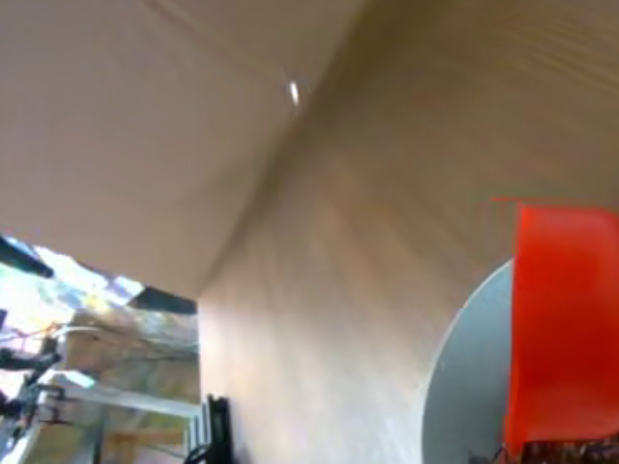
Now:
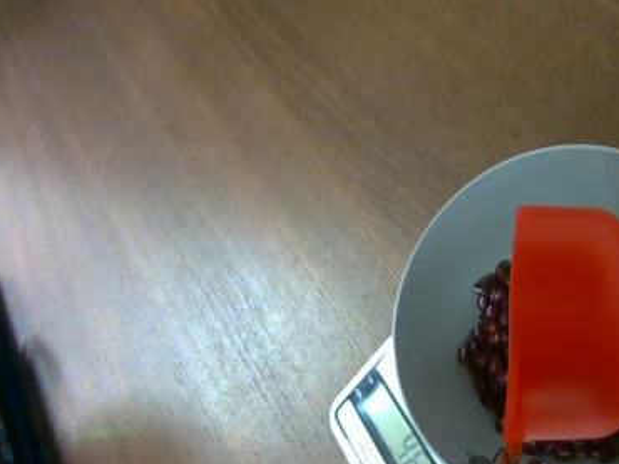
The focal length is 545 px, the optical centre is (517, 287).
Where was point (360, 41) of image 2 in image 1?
[459, 184]
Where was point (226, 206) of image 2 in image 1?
[365, 332]
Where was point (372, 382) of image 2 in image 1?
out of view
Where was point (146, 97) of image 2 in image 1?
[323, 254]
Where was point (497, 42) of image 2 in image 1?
[556, 165]
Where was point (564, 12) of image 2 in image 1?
[608, 129]
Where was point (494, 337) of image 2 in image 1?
hidden
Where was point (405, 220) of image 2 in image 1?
hidden
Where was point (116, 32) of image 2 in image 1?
[310, 210]
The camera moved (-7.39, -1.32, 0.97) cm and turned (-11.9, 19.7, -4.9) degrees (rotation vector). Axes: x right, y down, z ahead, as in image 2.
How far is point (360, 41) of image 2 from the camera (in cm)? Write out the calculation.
In image 1: (459, 184)
Lens distortion: small
With the camera's turn undone = (459, 184) rotated by (11.9, -19.7, 4.9) degrees = (258, 26)
Parallax in x = 258 − 360 = -102 px
Pixels from centre = 258 − 517 = -259 px
Depth = (focal length × move right − pixels from centre × move ahead) ÷ parallax = (545 × (-7.39) − (-259) × 0.97) ÷ (-102) = (-4027.55 − (-251.23)) ÷ (-102) = -3776.32 ÷ (-102) = 37.0 cm
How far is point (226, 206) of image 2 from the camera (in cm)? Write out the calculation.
In image 1: (365, 332)
Lens distortion: small
With the camera's turn undone = (365, 332) rotated by (11.9, -19.7, 4.9) degrees = (130, 190)
Parallax in x = 130 − 226 = -96 px
Pixels from centre = 130 − 517 = -387 px
Depth = (focal length × move right − pixels from centre × move ahead) ÷ parallax = (545 × (-7.39) − (-387) × 0.97) ÷ (-96) = (-4027.55 − (-375.39)) ÷ (-96) = -3652.16 ÷ (-96) = 38.0 cm
